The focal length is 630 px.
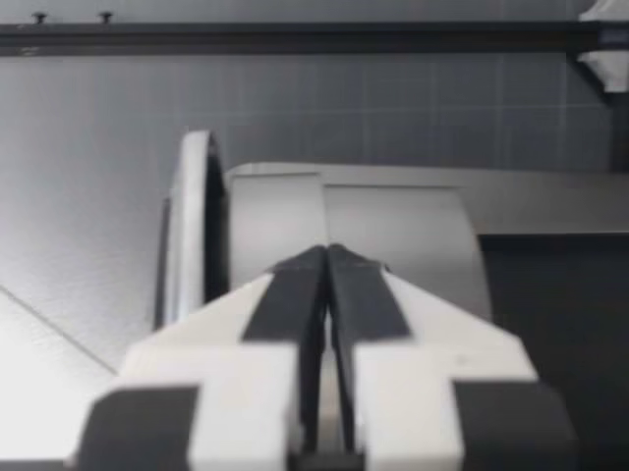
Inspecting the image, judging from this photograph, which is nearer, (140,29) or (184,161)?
(184,161)

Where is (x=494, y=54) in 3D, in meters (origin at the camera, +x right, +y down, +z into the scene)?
(0.107, -0.119, 0.418)

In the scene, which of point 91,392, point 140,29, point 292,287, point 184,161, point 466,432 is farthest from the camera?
point 91,392

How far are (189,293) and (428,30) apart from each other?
0.930 ft

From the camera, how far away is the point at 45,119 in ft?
1.343

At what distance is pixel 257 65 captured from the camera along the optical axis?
16.00 inches

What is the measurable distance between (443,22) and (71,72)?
239 mm

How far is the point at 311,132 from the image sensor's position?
0.426m

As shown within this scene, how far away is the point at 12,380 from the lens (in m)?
0.449

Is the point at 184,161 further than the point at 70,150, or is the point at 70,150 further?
the point at 70,150

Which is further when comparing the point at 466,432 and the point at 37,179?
the point at 37,179

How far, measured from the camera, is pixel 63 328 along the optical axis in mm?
449

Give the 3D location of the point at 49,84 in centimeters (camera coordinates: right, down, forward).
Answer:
(-18.3, -9.5, 40.3)

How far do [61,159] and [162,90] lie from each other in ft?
0.271

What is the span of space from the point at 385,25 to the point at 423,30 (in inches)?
0.93

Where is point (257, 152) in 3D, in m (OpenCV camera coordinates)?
(-0.052, -0.055, 0.428)

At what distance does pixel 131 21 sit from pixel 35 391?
0.272 metres

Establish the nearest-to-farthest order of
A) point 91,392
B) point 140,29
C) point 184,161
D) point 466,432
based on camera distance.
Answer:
point 466,432 → point 184,161 → point 140,29 → point 91,392

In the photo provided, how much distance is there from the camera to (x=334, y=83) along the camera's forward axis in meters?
0.415

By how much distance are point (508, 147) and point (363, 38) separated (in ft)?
0.426

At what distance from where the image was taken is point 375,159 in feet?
1.423

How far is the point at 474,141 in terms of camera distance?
435 mm

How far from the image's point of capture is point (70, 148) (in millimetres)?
417
